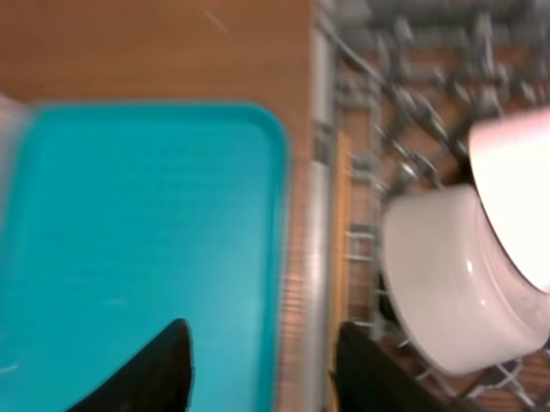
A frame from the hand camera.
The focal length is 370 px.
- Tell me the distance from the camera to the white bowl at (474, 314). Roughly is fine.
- 20 centimeters.
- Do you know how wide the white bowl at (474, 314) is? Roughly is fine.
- 7 centimeters.
